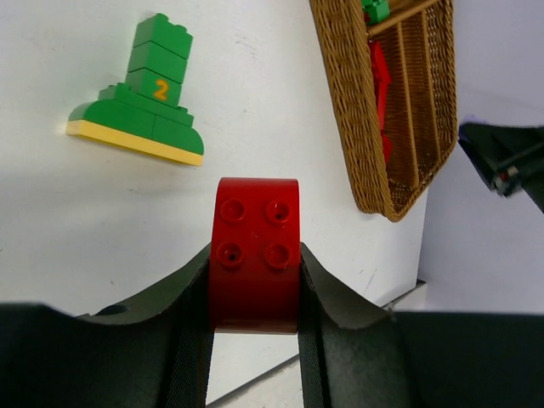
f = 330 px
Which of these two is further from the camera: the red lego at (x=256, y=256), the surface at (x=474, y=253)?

The surface at (x=474, y=253), by depth.

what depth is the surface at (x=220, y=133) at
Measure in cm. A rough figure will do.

The depth is 32 centimetres.

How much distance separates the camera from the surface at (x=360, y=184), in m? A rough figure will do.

0.49 metres, roughly.

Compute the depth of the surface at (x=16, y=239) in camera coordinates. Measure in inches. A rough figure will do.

Roughly 9 inches from the viewpoint.

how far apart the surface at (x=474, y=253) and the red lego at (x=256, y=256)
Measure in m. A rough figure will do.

Estimated: 0.76 metres.

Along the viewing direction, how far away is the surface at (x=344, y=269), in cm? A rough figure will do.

53 centimetres, roughly.

